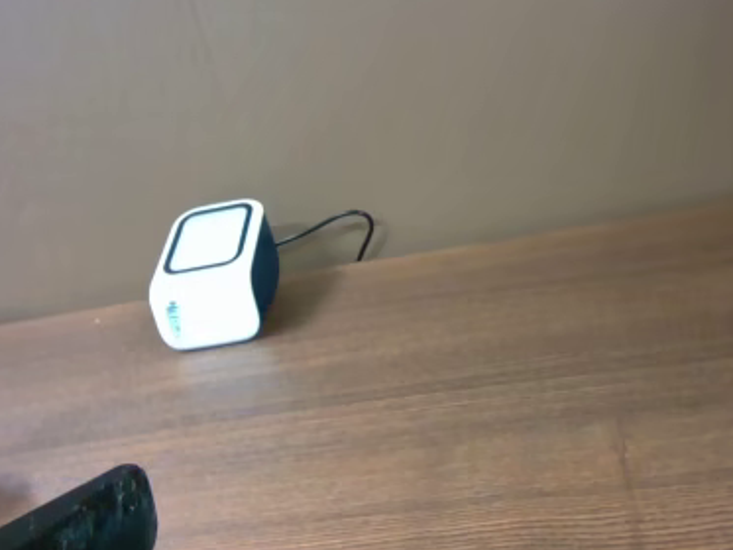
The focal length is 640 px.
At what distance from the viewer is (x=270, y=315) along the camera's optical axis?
60.0 cm

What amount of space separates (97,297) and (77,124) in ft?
0.628

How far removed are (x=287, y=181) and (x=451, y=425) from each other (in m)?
0.337

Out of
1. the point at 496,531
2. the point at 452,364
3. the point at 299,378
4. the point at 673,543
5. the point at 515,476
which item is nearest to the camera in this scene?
the point at 673,543

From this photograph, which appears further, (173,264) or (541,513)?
(173,264)

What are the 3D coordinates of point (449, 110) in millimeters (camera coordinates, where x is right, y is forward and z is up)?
(78, 586, 153)

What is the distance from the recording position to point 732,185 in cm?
57.3

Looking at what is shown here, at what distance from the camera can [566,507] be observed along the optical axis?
31.2 centimetres

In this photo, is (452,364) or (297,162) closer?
(452,364)

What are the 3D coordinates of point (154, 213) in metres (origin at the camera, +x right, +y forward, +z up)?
(-0.211, 0.682, 0.063)

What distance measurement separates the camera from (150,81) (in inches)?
24.31

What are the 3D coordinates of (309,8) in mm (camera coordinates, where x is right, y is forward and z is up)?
(-48, 565, 233)

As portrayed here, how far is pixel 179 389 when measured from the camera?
20.57 inches

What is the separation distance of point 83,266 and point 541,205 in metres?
0.484

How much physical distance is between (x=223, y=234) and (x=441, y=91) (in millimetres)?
235

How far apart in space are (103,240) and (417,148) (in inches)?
13.55

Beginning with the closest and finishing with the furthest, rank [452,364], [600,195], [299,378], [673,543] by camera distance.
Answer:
[673,543], [452,364], [299,378], [600,195]

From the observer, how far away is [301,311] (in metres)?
0.588

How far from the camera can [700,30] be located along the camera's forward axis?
51.6cm

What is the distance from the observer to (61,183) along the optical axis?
68.0 cm

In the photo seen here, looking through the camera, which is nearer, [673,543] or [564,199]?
[673,543]

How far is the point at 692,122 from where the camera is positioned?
55.3cm

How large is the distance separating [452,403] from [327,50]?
0.342 metres
